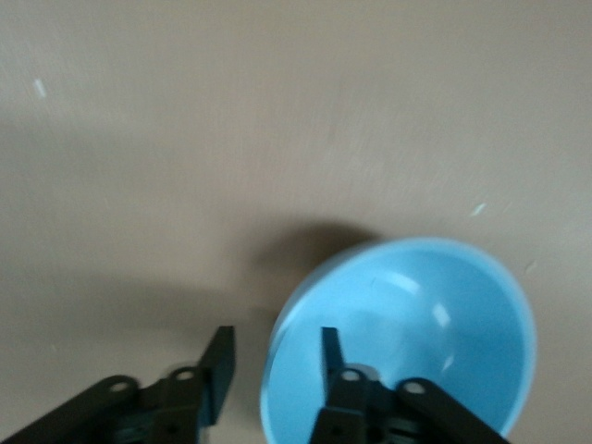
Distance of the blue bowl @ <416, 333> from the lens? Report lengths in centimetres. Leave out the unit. 19.7
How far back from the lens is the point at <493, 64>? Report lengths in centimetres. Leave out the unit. 19.4
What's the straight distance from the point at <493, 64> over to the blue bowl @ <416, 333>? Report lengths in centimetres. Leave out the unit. 15.3
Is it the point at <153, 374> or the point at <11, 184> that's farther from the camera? point at <153, 374>
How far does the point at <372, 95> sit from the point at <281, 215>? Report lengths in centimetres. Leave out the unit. 7.8
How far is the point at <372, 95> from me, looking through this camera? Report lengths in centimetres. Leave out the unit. 18.4
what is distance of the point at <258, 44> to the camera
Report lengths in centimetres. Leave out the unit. 17.0
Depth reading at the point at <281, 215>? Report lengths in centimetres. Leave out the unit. 18.7
